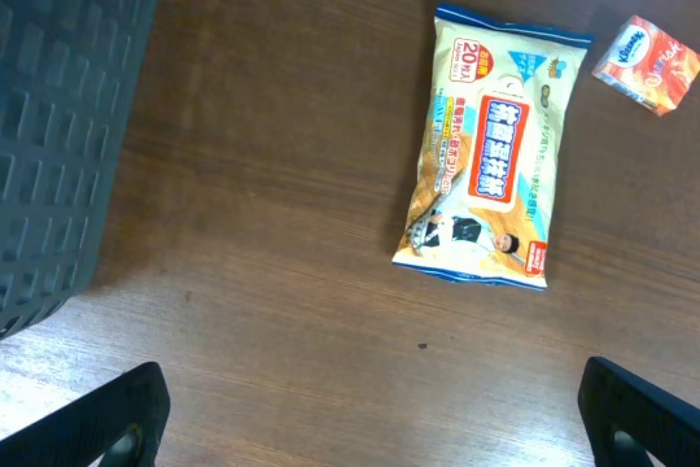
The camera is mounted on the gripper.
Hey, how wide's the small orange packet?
7.6 centimeters
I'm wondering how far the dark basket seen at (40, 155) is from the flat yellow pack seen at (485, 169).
31.2 centimeters
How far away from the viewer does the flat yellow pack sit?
34.9 centimeters
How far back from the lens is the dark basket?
25.8 centimeters
